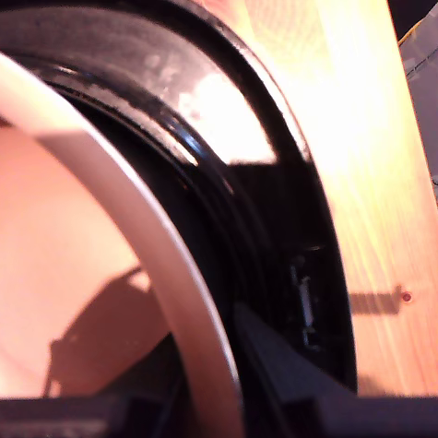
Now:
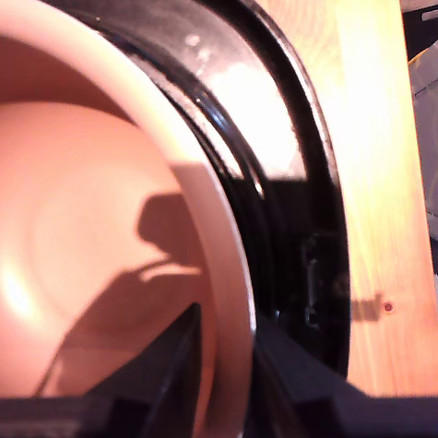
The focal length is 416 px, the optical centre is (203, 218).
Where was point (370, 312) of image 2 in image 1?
[388, 304]
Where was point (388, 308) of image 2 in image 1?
[407, 298]
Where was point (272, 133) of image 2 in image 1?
[247, 148]
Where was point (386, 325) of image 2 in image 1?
[407, 316]
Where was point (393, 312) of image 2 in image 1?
[412, 301]
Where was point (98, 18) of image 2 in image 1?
[52, 52]
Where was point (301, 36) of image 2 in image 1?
[283, 29]
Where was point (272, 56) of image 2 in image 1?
[237, 68]
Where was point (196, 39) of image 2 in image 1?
[156, 60]
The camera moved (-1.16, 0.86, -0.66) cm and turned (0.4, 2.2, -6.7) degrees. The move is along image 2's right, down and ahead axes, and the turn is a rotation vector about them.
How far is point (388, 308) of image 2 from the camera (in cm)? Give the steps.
In image 1: (407, 298)
Lens distortion: small
Corrected for the turn = (407, 298) rotated by (-0.4, -2.2, 6.7) degrees = (377, 322)
Shift in y = 322 − 308 = 14 px
Pixels from centre = 322 − 218 = 104 px
Depth = (focal length × move down − pixels from centre × move ahead) / shift = (416 × 0.86 − 104 × (-0.66)) / 14 = (357.76 − (-68.64)) / 14 = 426.4 / 14 = 30.5 cm
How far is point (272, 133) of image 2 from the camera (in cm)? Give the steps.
In image 1: (247, 148)
Lens distortion: small
Corrected for the turn = (247, 148) rotated by (-0.4, -2.2, 6.7) degrees = (239, 156)
Shift in x = 239 − 272 = -33 px
Pixels from centre = 239 − 203 = 36 px
Depth = (focal length × move right − pixels from centre × move ahead) / shift = (416 × (-1.16) − 36 × (-0.66)) / (-33) = (-482.56 − (-23.76)) / (-33) = -458.8 / (-33) = 13.9 cm
